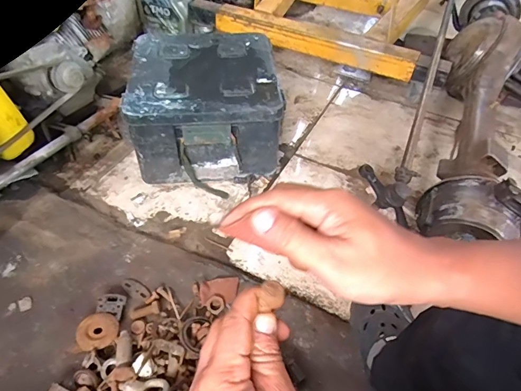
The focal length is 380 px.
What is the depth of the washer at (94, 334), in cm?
69.3
